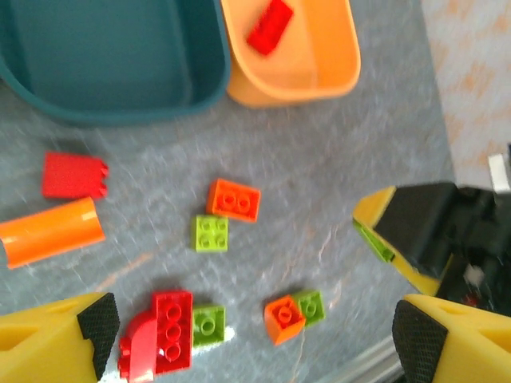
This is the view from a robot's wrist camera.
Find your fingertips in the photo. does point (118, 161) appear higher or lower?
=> higher
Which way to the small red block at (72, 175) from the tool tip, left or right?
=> left
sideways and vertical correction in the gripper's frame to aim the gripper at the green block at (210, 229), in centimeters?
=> left by 4.2, down by 8.7
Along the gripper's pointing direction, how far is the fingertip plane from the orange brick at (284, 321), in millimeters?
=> 160
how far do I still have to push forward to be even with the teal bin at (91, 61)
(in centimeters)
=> 22.2
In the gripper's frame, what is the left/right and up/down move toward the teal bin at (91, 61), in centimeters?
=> left by 14.4, up by 5.6
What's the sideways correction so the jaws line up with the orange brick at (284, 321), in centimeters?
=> right by 3.0
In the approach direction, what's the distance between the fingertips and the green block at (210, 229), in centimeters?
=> 17.9
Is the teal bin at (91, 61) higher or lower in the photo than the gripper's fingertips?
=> higher
